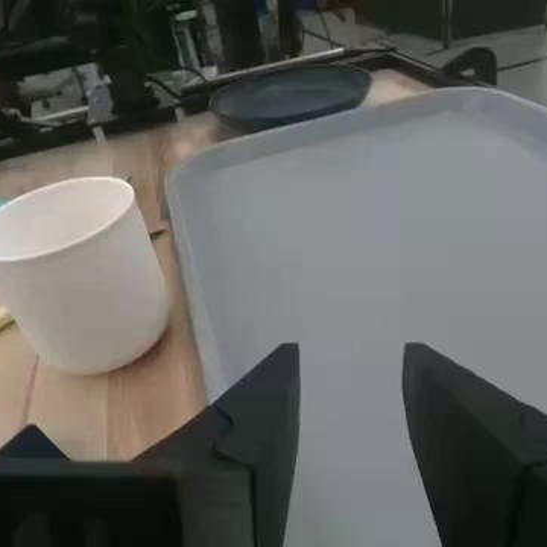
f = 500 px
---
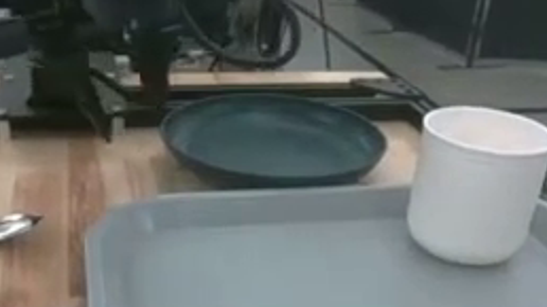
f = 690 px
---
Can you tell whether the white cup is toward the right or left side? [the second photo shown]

Right

